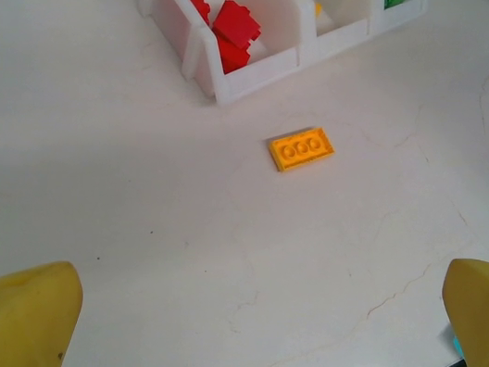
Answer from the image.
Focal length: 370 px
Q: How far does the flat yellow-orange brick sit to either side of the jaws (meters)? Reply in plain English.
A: Estimate: 0.044 m right.
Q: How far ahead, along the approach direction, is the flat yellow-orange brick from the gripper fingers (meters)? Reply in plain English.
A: About 0.262 m along the axis.
